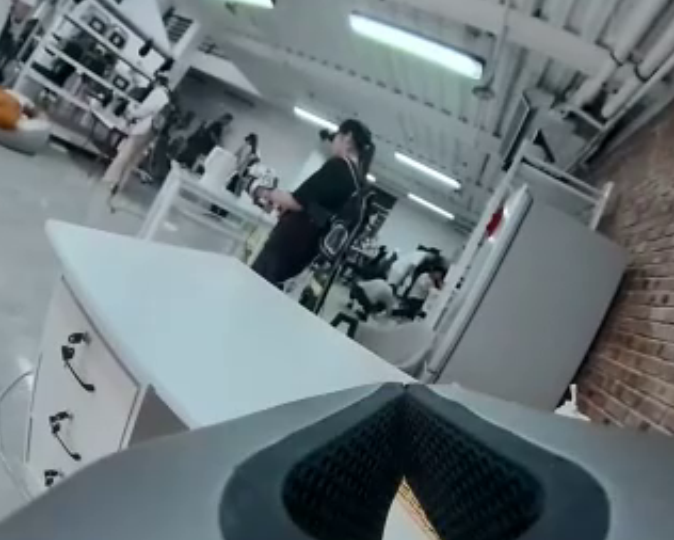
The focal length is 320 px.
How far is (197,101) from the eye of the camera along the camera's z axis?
4.942 metres

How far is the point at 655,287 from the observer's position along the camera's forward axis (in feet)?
2.804

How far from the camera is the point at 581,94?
1.620 meters

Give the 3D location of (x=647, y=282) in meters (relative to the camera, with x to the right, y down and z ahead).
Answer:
(1.201, 0.093, 0.920)

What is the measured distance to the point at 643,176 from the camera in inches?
48.23

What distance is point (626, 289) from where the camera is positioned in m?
1.059

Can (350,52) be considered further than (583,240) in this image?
Yes

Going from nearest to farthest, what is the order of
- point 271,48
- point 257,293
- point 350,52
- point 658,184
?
point 257,293 < point 658,184 < point 350,52 < point 271,48

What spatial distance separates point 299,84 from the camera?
447.2 centimetres

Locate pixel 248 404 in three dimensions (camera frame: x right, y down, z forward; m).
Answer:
(-0.122, 0.182, 0.432)

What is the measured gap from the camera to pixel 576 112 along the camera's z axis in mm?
1743

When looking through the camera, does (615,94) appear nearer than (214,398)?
No

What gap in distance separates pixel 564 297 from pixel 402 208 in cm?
376.1

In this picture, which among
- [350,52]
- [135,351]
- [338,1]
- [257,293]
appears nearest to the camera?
[135,351]

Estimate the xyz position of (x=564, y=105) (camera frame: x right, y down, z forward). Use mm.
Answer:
(1765, -1280, 1928)

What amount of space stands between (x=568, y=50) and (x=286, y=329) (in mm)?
2391

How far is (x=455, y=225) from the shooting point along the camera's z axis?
174.33 inches

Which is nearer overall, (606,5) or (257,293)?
(257,293)

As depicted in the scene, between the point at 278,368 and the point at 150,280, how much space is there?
28.7cm

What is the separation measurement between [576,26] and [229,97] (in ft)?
16.092

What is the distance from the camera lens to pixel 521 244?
1151 mm

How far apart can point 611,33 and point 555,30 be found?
0.386m

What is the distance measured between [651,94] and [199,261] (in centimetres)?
265.3
